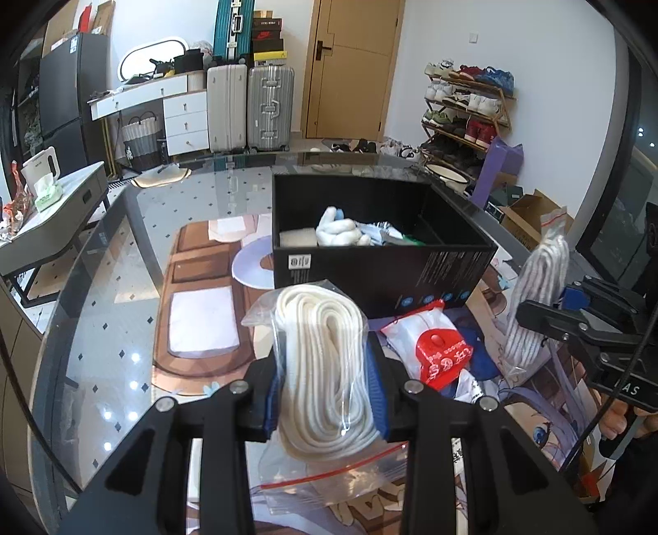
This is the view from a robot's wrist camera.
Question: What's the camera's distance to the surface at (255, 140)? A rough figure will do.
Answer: 174 centimeters from the camera.

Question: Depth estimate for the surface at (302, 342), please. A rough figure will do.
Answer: It's about 10 centimeters away.

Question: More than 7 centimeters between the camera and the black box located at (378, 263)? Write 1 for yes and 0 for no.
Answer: 1

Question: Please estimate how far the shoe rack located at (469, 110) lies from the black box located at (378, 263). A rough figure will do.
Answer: About 170 centimeters apart.

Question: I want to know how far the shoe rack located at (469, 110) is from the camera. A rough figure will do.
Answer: Roughly 118 centimeters.

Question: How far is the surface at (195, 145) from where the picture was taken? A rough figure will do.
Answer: I'd estimate 160 centimeters.

